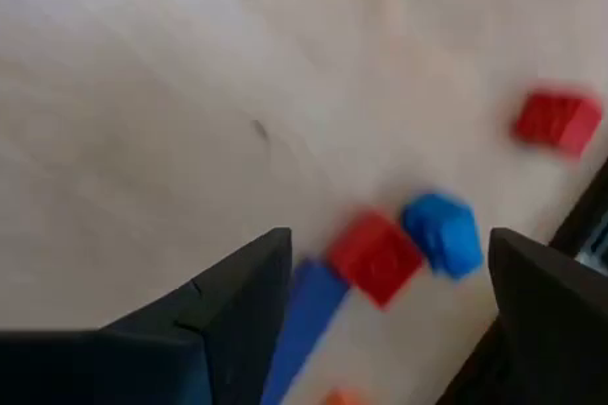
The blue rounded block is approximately 2.9cm in width.
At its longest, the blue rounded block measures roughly 4.2cm.
